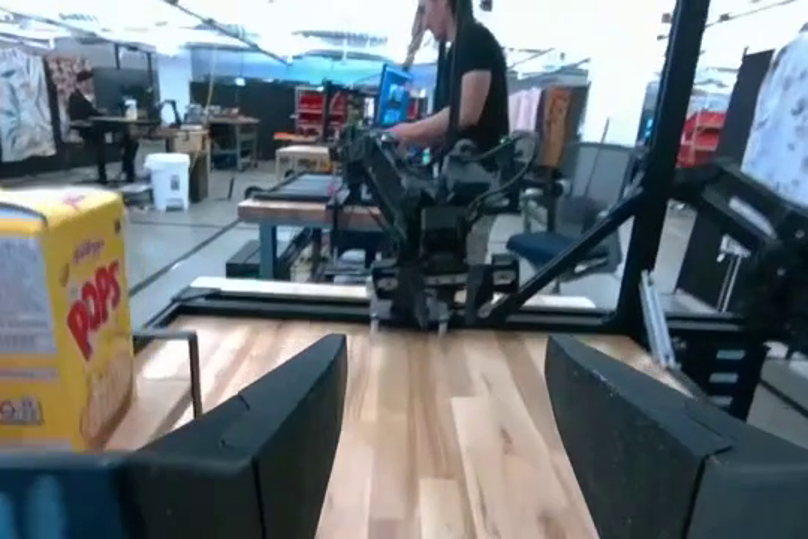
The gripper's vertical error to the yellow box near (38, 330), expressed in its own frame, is 0.034 m down.
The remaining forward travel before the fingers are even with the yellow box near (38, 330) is 0.081 m.
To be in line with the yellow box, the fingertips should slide 0.163 m to the left.
